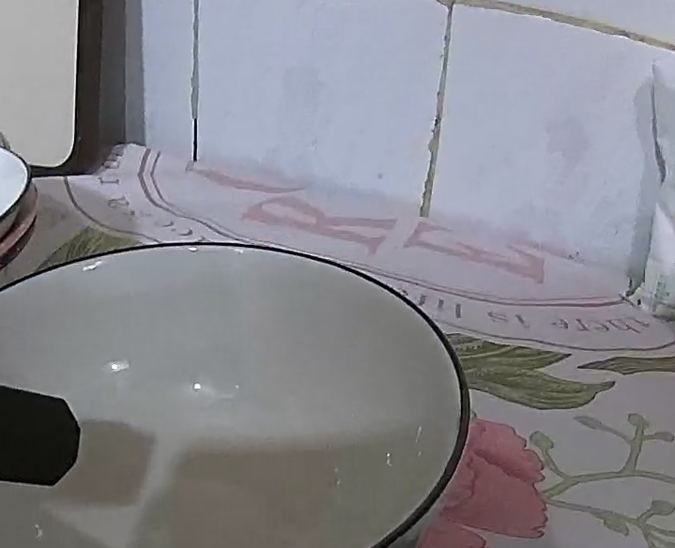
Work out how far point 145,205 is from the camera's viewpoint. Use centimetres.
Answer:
39cm
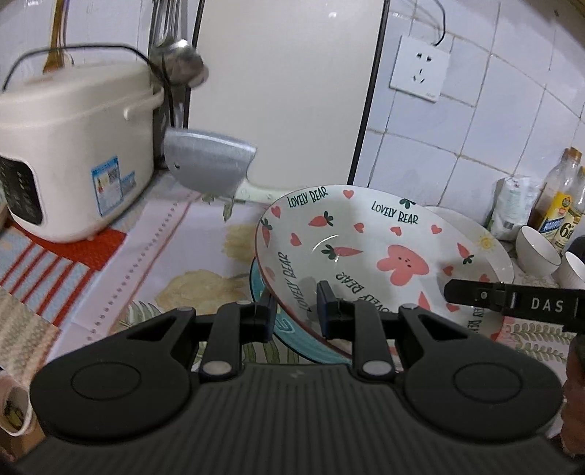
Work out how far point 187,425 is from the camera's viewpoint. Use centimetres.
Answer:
4cm
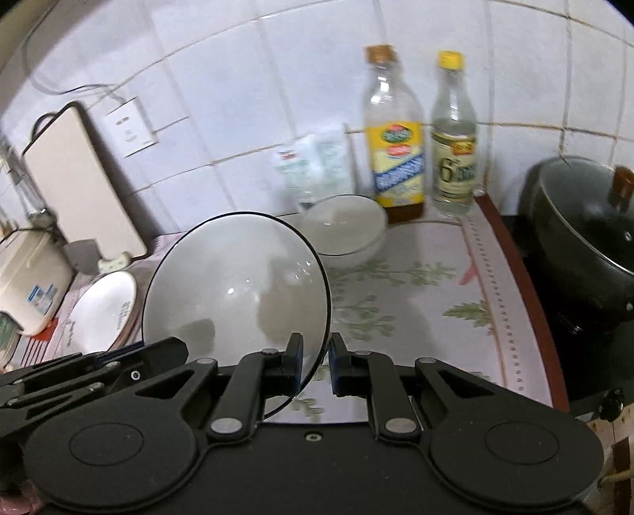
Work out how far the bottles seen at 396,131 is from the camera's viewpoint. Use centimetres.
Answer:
34cm
